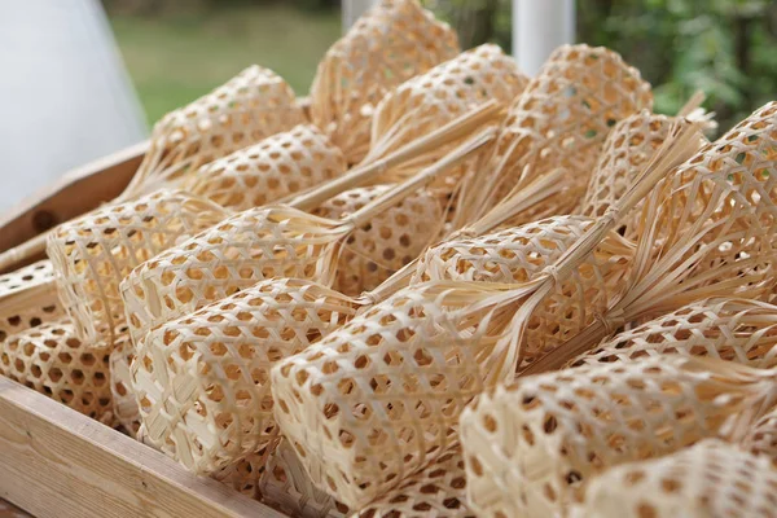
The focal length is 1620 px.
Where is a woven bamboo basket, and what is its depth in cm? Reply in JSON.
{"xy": [424, 361], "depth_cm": 98.6}
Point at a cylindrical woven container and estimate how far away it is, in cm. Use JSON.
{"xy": [259, 250], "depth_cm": 110.5}
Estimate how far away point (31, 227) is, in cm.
143.3
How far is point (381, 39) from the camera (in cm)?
143.3
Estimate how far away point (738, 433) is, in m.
0.899
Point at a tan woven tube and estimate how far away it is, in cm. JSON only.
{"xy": [228, 369], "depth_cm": 101.0}
